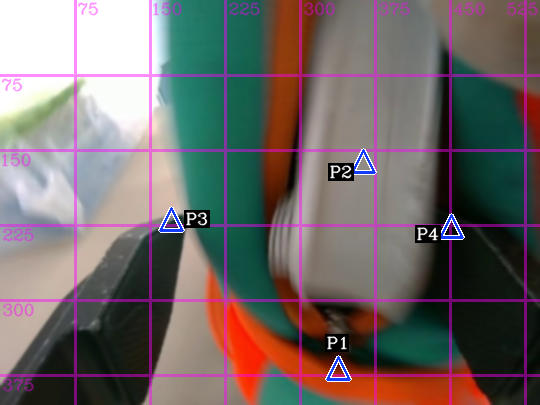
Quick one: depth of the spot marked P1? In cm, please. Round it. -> 9
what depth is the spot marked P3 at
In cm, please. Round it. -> 9
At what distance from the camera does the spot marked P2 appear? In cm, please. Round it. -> 7
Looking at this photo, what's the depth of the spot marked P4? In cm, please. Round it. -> 7
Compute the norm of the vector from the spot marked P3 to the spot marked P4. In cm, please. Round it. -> 7
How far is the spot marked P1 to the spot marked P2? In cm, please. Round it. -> 6
